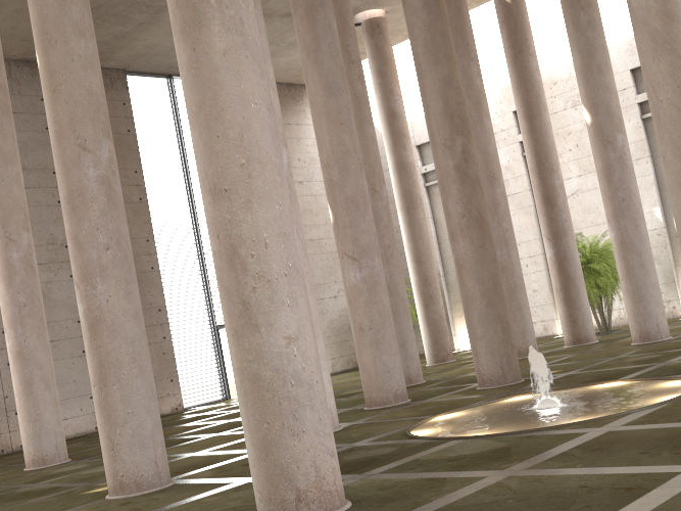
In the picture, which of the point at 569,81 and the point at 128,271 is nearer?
the point at 128,271

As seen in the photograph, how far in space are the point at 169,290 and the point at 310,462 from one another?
20.5m

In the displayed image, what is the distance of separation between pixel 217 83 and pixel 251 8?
0.87 m

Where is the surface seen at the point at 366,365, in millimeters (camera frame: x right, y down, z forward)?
(469, 2014, 16622)

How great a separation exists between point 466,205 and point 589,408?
19.1 ft

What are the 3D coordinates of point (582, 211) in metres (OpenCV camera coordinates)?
(7.46, -1.37, 27.83)

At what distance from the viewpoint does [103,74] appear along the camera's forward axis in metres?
27.1

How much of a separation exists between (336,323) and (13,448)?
12335mm

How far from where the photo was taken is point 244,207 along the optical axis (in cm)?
802

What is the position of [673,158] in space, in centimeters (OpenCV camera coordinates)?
(289, -84, 784)

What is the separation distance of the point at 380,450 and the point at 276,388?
3702mm

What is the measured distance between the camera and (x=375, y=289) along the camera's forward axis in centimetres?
1665

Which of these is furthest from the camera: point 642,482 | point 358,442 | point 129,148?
point 129,148

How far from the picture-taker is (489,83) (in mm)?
29818

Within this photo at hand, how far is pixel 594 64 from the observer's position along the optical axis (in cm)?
1987

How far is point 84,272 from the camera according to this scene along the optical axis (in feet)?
38.1

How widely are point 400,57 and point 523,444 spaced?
2469 centimetres

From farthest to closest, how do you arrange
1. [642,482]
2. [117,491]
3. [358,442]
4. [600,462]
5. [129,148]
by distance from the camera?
[129,148] → [358,442] → [117,491] → [600,462] → [642,482]

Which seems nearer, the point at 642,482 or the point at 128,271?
the point at 642,482

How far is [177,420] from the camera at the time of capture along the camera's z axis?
23.3 m

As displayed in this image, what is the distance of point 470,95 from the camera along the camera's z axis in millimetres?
22426

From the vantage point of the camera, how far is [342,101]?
17.0 meters

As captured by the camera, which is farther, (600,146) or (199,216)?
(199,216)
